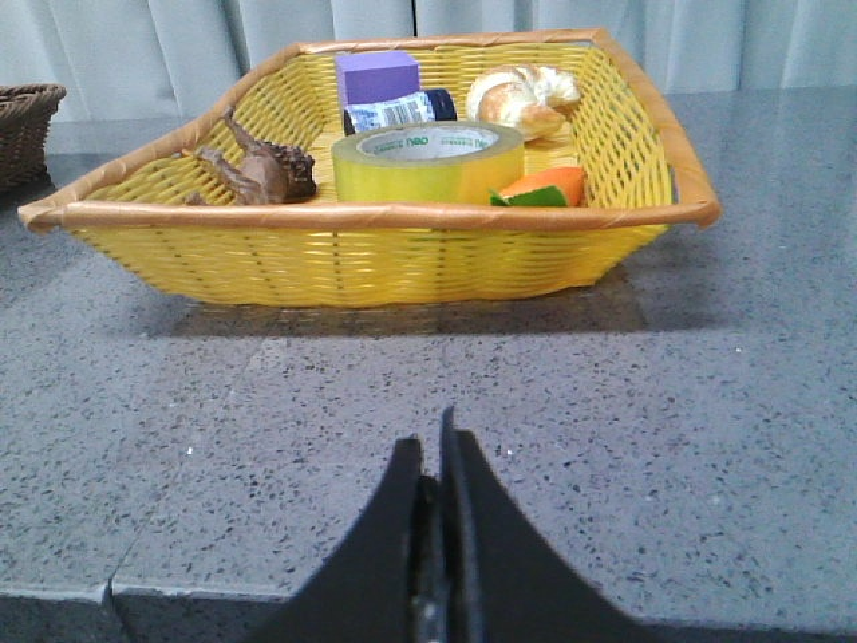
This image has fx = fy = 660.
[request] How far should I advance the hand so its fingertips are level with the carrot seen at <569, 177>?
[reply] Looks like 30.0 centimeters.
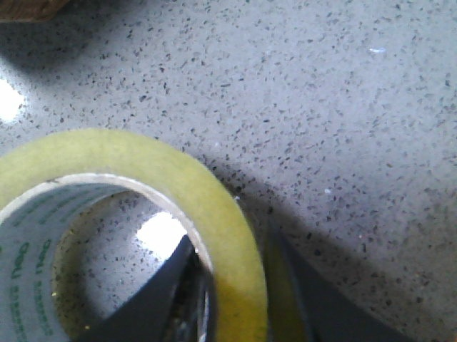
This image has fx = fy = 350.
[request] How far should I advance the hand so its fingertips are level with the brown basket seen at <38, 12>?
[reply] Looks like 9.5 centimeters.
